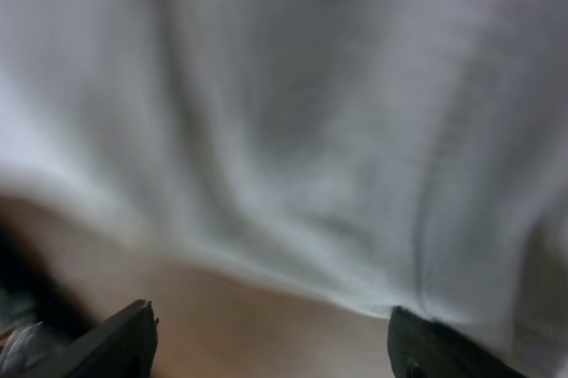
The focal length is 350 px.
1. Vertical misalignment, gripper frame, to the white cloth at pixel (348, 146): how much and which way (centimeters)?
Offset is 4.3 centimeters up.
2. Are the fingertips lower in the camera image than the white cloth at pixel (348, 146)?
Yes.
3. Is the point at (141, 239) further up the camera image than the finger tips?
Yes.
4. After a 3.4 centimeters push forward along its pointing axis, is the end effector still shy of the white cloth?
no
